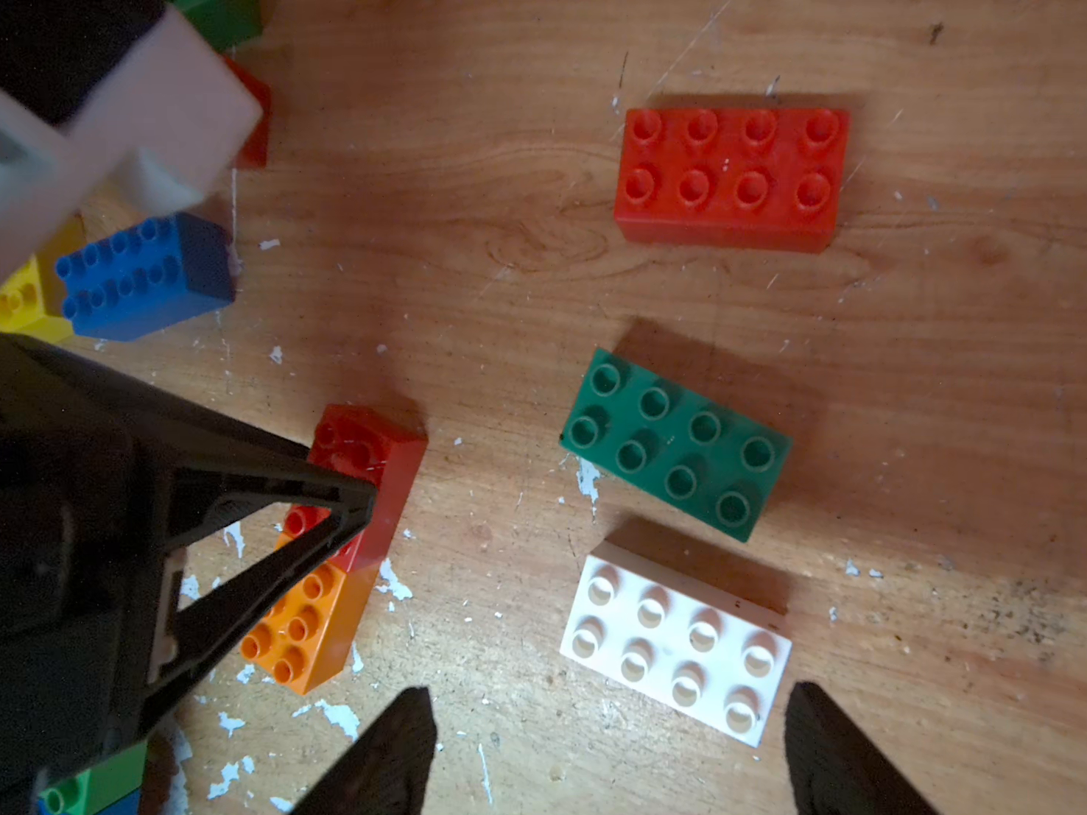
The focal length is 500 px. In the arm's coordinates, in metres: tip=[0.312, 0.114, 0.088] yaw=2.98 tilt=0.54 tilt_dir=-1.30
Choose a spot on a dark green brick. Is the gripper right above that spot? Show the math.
Dark green brick: pixel (678, 446)
Where the gripper would land: (660, 619)
Offset right in the picture ≈ 0.004 m
Offset up in the picture ≈ 0.047 m
Picture right, in the arm's axes = (cos(yaw), sin(yaw)) = (cos(2.98), sin(2.98)) = (-0.987, 0.161)
Picture up, in the arm's axes = (-sin(yaw), cos(yaw)) = (-0.161, -0.987)
Move = offset right × picture right + offset up × picture up = 0.004 × (-0.987, 0.161) + 0.047 × (-0.161, -0.987) = (-0.012, -0.046) m
Goal = tip + move = (0.312, 0.114) + (-0.012, -0.046) = (0.300, 0.068) m
Length of the move = √((-0.012)² + (-0.046)²) = 0.048 m
Lined up (within 0.02 m)? 0.048 ≥ 0.02, so no
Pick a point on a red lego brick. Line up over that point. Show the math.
Red lego brick: pixel (732, 179)
Where the gripper would land: (660, 619)
Offset right in the picture ≈ 0.021 m
Offset up in the picture ≈ 0.121 m
Picture right, in the arm's axes = (cos(yaw), sin(yaw)) = (cos(2.98), sin(2.98)) = (-0.987, 0.161)
Picture up, in the arm's axes = (-sin(yaw), cos(yaw)) = (-0.161, -0.987)
Move = offset right × picture right + offset up × picture up = 0.021 × (-0.987, 0.161) + 0.121 × (-0.161, -0.987) = (-0.040, -0.116) m
Goal = tip + move = (0.312, 0.114) + (-0.040, -0.116) = (0.272, -0.002) m
Length of the move = √((-0.040)² + (-0.116)²) = 0.123 m
Already lined up (within 0.02 m)? 0.123 ≥ 0.02, so no
